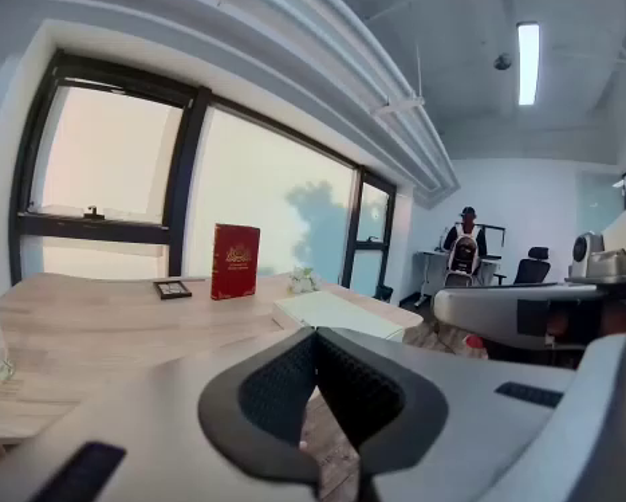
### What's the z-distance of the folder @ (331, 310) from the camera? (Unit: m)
About 0.599 m

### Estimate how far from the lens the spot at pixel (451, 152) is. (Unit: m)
About 2.825 m

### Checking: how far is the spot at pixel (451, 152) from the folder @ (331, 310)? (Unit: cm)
About 370.9 cm

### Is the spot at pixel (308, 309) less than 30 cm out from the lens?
No

